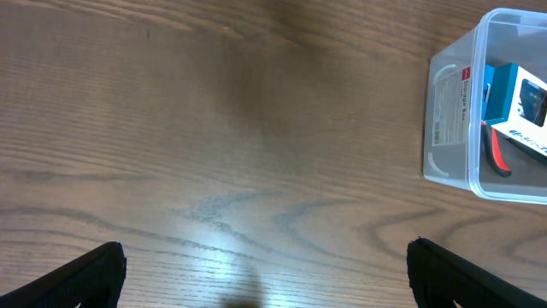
Question: Please determine how far apart the surface at (334, 56) and the surface at (345, 113) are.
Answer: roughly 2.9 in

Question: What's the distance to the surface at (334, 56) from the camera position?
Answer: roughly 13.9 in

Question: What distance is the surface at (138, 177) from the camera at?
Answer: roughly 12.8 in

Question: Roughly how far is the surface at (108, 266) from the surface at (399, 115) in the actual scene?
Answer: roughly 14.1 in

